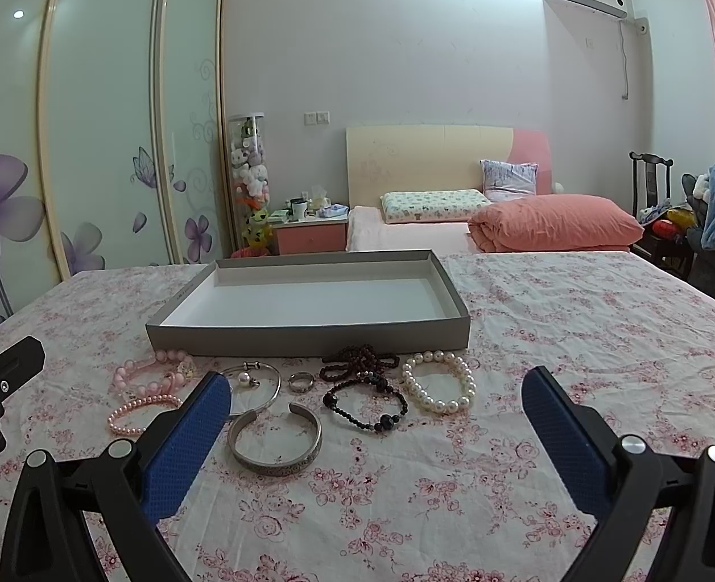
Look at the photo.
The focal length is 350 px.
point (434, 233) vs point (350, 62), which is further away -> point (350, 62)
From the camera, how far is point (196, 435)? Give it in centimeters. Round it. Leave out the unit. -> 8
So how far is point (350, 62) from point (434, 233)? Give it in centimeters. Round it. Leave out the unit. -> 135
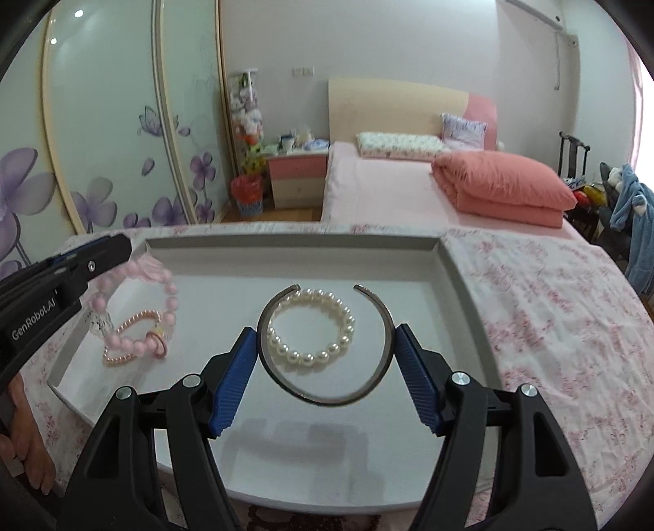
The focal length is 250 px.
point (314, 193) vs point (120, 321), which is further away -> point (314, 193)
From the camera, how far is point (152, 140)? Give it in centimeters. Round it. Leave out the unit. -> 100
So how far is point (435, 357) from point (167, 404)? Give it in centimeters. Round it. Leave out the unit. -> 10
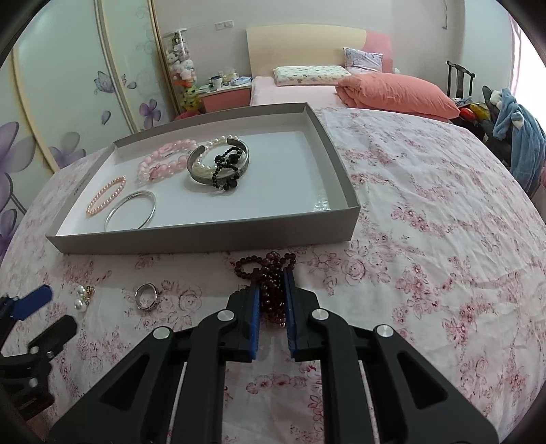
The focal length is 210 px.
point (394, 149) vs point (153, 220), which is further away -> point (394, 149)
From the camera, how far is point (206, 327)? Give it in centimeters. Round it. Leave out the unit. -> 7
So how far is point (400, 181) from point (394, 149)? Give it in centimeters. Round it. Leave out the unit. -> 7
